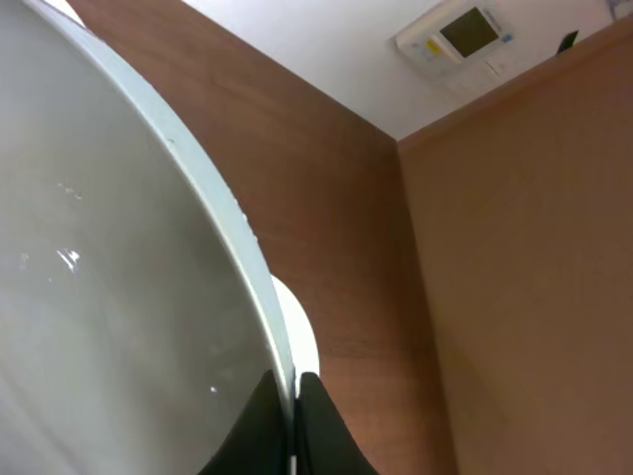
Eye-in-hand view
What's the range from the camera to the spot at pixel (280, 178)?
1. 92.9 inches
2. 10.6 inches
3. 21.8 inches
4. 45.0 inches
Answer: 3.
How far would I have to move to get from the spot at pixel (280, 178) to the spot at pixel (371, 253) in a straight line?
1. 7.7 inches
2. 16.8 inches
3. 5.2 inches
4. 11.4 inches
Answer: 1.
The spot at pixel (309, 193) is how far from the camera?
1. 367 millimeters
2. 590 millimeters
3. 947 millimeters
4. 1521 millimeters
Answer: 2.
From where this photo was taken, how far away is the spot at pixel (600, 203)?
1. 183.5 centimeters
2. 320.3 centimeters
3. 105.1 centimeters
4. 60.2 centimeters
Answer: 4.
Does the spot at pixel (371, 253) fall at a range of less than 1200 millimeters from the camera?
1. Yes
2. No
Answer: 1.
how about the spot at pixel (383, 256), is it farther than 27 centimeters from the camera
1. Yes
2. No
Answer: 1.
